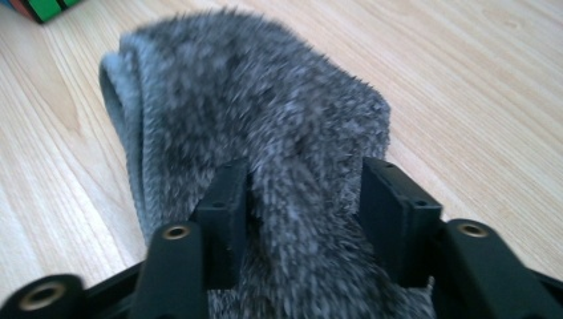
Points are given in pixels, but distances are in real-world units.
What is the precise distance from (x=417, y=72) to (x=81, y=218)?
0.705 feet

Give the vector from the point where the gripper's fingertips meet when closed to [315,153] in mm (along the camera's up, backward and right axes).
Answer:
(9, -18, 7)

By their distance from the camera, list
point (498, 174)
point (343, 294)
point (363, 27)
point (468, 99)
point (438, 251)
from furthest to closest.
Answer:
1. point (363, 27)
2. point (468, 99)
3. point (498, 174)
4. point (343, 294)
5. point (438, 251)

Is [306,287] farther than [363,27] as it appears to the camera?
No

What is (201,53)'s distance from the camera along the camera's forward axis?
0.153 meters

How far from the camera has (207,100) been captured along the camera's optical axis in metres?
0.136

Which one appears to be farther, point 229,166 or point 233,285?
point 229,166

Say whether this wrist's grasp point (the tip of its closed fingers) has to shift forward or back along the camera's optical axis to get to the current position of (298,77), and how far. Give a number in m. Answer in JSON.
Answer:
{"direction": "forward", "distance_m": 0.048}

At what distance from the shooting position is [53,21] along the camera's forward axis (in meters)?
0.187

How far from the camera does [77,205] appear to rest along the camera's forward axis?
136mm

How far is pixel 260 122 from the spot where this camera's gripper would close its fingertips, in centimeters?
3.5

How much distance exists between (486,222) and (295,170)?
0.113 meters

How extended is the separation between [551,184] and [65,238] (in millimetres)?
256

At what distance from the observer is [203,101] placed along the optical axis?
135mm

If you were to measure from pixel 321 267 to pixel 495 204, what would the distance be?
123 millimetres

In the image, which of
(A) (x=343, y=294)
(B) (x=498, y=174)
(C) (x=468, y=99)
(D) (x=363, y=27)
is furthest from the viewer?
(D) (x=363, y=27)

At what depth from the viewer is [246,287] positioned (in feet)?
0.304

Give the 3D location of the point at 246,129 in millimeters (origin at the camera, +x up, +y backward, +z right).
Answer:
(13, -130, -16)

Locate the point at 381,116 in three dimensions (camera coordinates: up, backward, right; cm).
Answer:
(2.5, -16.9, 5.9)

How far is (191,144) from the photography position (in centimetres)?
12.2

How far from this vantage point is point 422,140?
0.171 metres

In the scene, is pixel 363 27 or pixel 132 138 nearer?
pixel 132 138

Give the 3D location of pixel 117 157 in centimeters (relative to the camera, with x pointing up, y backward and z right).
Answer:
(0.1, -14.9, -8.5)

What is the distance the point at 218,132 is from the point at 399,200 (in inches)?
3.27

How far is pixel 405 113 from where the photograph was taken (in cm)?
17.9

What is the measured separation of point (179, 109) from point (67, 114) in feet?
0.259

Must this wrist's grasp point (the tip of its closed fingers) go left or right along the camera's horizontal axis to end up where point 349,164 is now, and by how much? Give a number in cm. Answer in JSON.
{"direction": "right", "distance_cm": 2.4}
